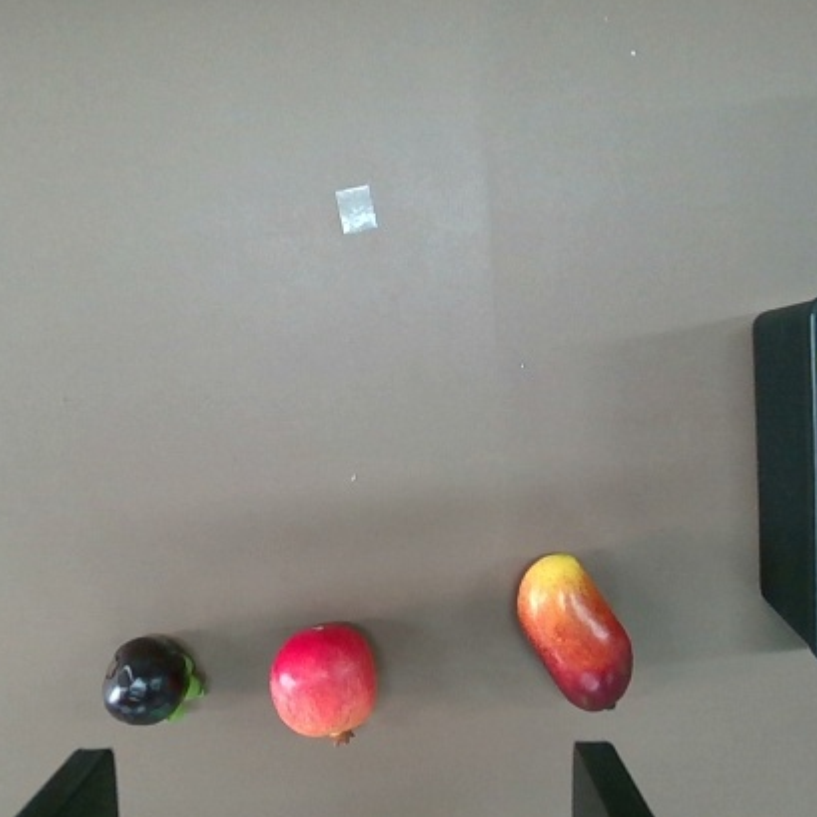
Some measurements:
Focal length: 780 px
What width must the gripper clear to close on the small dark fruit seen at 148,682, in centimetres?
6.8 centimetres

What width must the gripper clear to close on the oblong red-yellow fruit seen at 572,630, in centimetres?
6.4 centimetres

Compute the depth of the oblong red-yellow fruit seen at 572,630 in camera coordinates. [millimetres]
544 millimetres

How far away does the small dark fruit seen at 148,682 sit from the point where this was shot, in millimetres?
544 millimetres

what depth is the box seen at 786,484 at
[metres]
0.525 metres

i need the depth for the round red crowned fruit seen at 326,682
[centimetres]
53.4 centimetres

